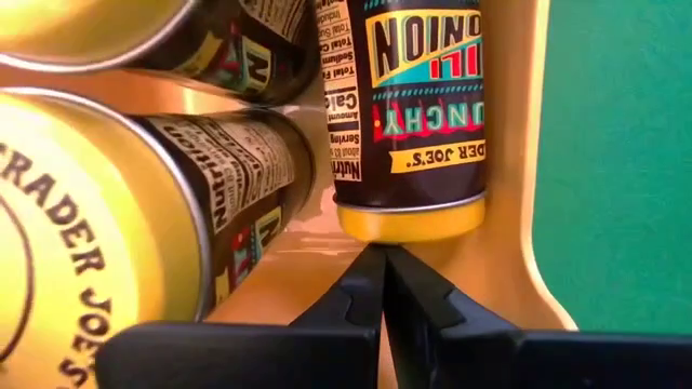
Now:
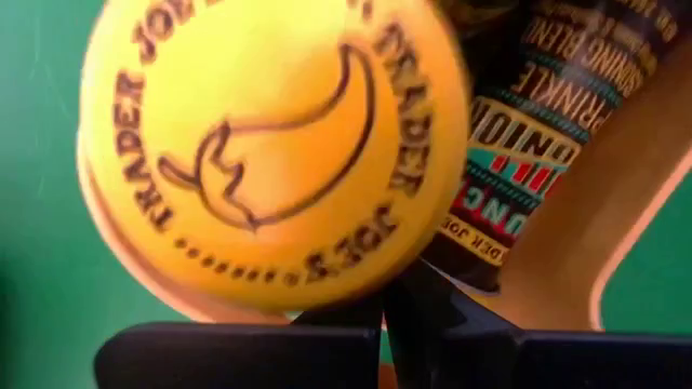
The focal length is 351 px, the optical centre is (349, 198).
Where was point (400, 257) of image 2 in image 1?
moved
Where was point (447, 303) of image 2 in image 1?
on the gripper
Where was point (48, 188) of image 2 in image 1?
hidden
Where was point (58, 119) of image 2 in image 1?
hidden
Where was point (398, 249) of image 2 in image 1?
moved
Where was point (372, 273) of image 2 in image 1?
moved
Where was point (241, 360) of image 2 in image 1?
on the gripper
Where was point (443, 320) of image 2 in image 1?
on the gripper
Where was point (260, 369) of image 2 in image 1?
on the gripper
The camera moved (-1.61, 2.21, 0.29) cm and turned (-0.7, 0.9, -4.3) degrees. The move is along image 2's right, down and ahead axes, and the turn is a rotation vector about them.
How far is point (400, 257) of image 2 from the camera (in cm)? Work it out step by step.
Match in image 1: it moved, so can't triangulate
Estimated depth ≈ 6.4 cm
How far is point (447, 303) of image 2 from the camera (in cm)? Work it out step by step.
Match in image 1: it moves with the camera, so can't triangulate
Estimated depth ≈ 6.7 cm
